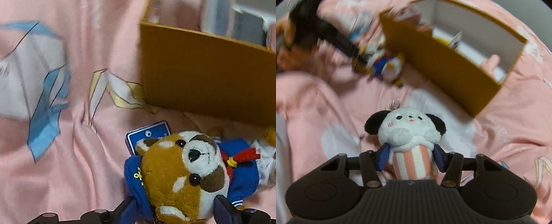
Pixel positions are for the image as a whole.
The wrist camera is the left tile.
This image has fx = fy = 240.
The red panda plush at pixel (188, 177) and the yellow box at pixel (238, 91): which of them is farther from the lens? The yellow box
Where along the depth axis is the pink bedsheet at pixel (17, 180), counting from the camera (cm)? 14.4 cm
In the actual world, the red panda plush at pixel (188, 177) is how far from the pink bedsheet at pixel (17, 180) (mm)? 118 mm
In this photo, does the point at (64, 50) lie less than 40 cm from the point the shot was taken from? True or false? True
